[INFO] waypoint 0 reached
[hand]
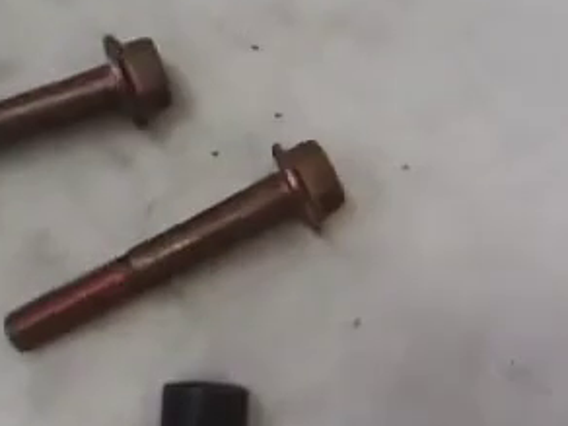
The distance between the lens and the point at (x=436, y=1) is 215 mm.
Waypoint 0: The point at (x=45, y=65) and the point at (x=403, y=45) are 79 mm apart.
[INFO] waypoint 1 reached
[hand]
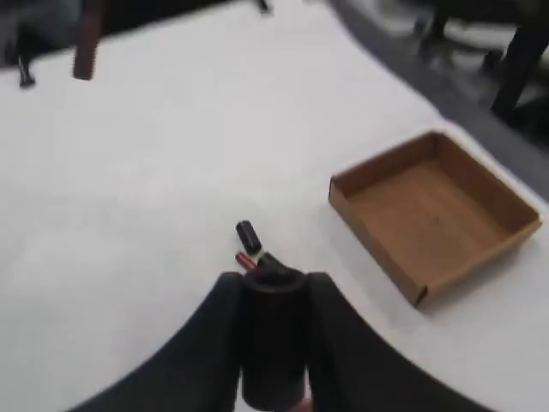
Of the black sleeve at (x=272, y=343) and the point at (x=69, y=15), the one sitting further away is the point at (x=69, y=15).
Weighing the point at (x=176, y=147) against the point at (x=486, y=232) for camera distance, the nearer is the point at (x=486, y=232).
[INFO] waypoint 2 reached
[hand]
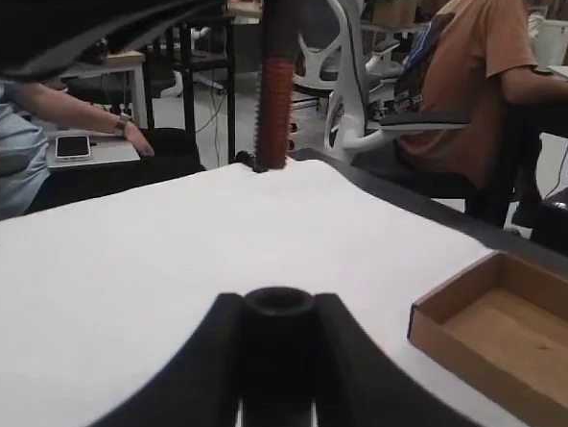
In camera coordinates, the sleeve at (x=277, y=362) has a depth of 103 mm.
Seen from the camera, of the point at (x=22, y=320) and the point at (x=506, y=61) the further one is the point at (x=506, y=61).
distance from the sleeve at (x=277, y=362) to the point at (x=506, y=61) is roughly 1461 mm
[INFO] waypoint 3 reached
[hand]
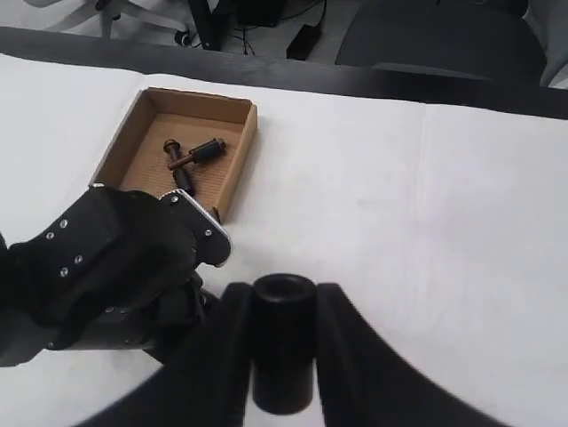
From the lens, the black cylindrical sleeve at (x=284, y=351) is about 107 mm away.
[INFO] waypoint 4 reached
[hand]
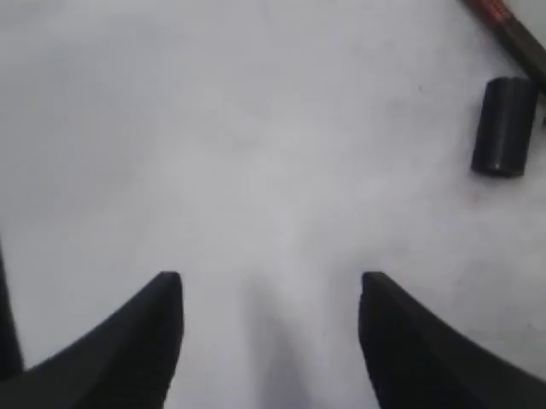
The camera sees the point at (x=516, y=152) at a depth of 156 mm.
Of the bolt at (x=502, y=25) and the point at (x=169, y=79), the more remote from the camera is the point at (x=169, y=79).
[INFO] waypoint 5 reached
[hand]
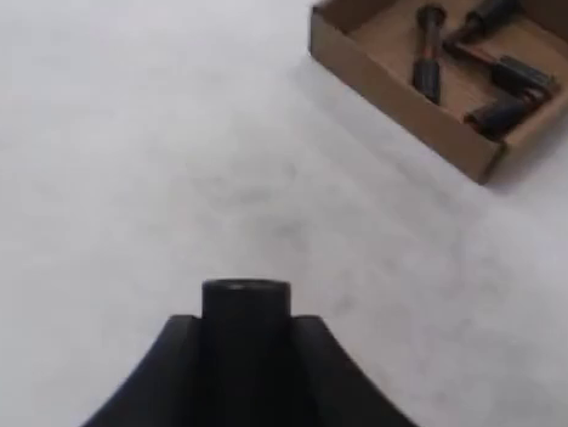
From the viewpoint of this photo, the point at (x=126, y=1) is 443 mm away.
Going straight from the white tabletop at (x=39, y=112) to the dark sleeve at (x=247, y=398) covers 332 mm.
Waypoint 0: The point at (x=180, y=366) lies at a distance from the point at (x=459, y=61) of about 91 mm.
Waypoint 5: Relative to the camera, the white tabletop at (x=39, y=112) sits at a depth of 384 mm.
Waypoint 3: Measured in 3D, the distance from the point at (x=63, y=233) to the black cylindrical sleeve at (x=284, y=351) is 169 mm.
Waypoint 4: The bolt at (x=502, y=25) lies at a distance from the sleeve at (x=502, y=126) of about 44 mm.
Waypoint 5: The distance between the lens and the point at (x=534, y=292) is 343 mm.
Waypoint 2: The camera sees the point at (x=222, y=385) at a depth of 83 mm.
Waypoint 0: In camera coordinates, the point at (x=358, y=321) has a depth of 206 mm.
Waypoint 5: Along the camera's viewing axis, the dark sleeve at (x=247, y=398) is 108 mm out.
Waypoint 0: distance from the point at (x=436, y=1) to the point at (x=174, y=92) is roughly 61 mm
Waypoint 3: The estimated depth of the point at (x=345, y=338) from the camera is 87 mm.
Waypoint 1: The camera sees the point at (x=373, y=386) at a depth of 67 mm.
